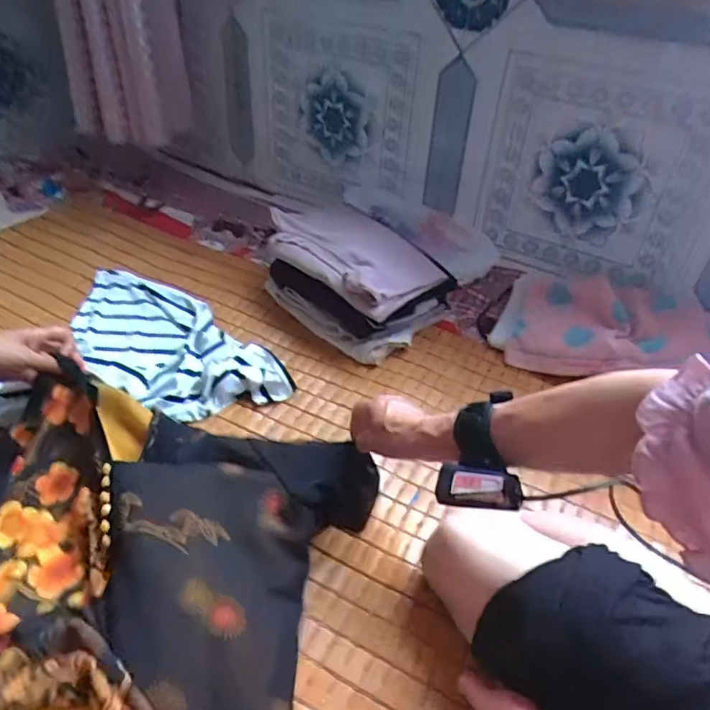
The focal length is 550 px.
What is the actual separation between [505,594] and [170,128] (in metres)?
1.180

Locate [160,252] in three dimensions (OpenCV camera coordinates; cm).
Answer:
(-39.4, -20.9, 112.4)

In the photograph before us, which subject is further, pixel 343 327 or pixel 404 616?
pixel 343 327

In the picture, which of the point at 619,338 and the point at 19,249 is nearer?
the point at 619,338

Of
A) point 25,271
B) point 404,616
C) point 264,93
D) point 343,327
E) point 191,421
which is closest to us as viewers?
point 404,616

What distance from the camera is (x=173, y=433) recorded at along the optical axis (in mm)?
717

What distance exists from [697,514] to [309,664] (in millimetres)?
375

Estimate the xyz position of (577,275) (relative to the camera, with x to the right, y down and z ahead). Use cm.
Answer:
(39.3, -14.0, 97.8)

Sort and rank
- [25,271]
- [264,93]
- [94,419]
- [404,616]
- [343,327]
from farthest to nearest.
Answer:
[264,93], [25,271], [343,327], [94,419], [404,616]

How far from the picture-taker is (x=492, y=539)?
1.813 feet

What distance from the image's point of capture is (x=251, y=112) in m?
1.227

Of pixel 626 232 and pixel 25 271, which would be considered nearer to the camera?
pixel 626 232

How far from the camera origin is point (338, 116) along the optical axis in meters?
1.090

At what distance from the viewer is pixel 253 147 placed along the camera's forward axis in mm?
1264

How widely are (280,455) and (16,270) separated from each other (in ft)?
2.420

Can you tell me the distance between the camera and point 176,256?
110.9 centimetres

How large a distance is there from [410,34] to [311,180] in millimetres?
452

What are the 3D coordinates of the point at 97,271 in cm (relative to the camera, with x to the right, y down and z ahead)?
(-48.2, -15.7, 103.6)

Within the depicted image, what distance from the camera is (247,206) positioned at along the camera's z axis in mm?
1341

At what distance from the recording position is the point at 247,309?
98.4cm

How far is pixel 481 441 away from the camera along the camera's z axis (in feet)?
1.588

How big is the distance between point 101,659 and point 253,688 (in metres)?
0.133

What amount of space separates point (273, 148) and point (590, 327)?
0.796 meters
